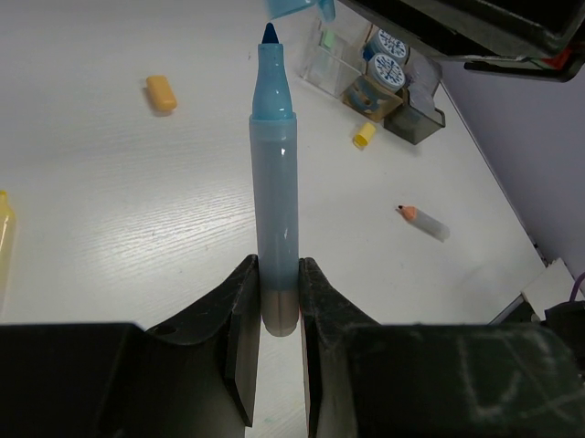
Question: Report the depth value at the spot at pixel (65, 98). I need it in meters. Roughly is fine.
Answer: 0.36m

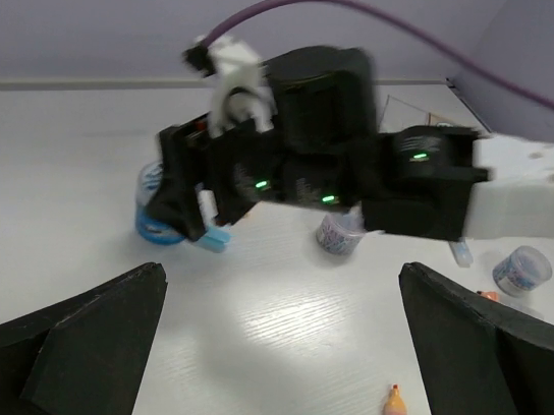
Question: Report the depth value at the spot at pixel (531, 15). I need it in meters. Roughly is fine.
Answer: 0.78m

